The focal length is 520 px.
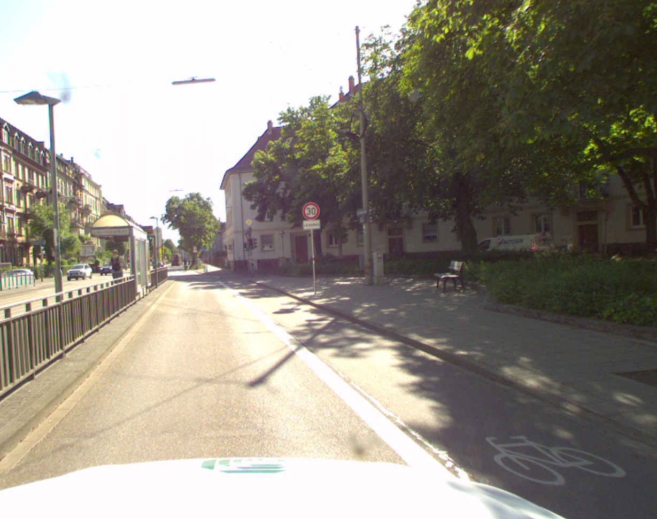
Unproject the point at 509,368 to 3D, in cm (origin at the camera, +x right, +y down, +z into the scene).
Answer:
(210, 130, 678)

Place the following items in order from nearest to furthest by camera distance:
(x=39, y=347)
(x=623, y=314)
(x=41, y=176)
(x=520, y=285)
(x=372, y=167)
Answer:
1. (x=39, y=347)
2. (x=623, y=314)
3. (x=520, y=285)
4. (x=372, y=167)
5. (x=41, y=176)

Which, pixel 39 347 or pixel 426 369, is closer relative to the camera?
pixel 39 347

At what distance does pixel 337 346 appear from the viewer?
28.3 feet

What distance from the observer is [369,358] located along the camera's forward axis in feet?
25.0

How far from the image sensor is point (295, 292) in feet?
64.0

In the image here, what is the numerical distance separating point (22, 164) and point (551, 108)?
70.0 metres

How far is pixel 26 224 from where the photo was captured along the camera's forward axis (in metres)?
58.9

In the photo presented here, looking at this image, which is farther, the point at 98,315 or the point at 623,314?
the point at 98,315

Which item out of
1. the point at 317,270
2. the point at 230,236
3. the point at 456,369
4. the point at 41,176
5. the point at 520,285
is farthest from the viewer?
the point at 41,176

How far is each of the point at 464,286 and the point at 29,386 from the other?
42.9 ft

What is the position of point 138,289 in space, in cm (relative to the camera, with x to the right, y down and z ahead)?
(-642, 102, 1652)

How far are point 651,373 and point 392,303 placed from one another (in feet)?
24.3

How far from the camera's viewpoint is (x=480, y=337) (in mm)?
8606

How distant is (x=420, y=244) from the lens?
47.6 metres

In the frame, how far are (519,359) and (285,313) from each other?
7.21 m

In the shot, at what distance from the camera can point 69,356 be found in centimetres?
708

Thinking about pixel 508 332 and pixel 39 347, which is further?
pixel 508 332

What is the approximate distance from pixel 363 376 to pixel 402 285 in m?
12.8

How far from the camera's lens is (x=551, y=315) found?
981cm

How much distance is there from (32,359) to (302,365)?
3.43 m

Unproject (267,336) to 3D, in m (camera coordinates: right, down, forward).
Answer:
(-1.21, 1.42, 9.57)

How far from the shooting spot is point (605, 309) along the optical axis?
890 centimetres
